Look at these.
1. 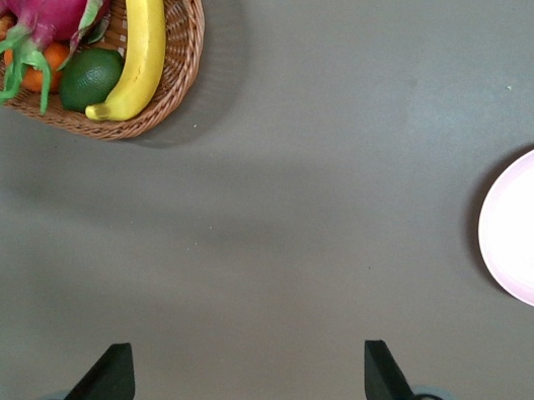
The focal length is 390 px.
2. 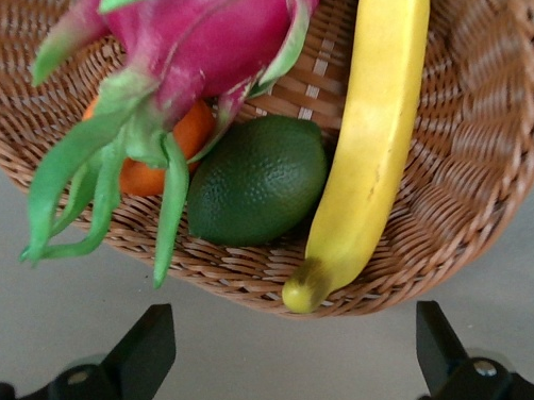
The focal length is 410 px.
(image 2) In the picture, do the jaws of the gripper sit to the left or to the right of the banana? left
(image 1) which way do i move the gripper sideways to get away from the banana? right
